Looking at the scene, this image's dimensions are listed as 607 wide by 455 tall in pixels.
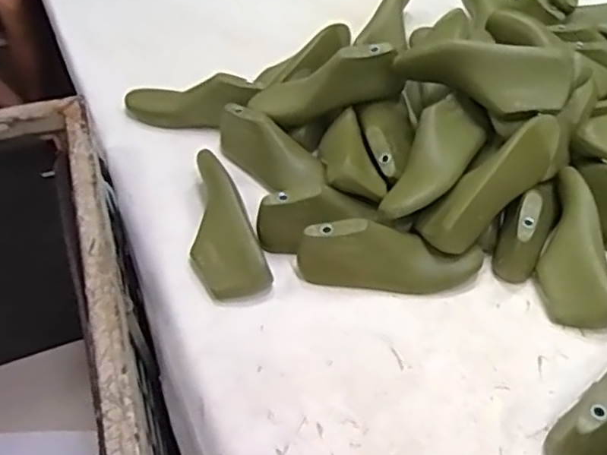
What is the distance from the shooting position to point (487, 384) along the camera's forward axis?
26.72 inches

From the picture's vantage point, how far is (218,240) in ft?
2.581

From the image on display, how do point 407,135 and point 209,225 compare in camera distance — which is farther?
point 407,135

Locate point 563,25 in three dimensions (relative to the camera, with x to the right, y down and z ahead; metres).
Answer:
(0.487, -0.375, 1.087)

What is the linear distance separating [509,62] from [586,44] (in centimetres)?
33.9

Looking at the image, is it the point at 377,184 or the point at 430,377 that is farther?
the point at 377,184

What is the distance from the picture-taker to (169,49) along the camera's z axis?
1.231m

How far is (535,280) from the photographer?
77.4 cm

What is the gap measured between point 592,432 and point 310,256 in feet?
1.296

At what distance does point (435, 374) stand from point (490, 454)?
110 mm

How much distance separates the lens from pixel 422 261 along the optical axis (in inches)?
30.02

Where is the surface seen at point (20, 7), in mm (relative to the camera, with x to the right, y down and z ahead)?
(-786, -612, 1776)

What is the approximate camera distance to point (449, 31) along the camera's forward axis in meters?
0.972

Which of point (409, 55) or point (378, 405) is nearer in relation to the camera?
point (378, 405)

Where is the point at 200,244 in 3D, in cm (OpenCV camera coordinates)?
(-13.5, 2.5, 80.6)

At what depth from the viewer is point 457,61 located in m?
0.829

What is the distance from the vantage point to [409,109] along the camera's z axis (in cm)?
94.3

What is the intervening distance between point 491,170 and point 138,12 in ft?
2.743

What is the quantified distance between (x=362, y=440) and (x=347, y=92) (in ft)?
1.694

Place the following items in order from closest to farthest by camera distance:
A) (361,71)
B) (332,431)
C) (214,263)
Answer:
(332,431), (214,263), (361,71)

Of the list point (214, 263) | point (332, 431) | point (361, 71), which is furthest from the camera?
point (361, 71)

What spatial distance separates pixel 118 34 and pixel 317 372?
32.86 inches

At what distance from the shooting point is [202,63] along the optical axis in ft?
4.063
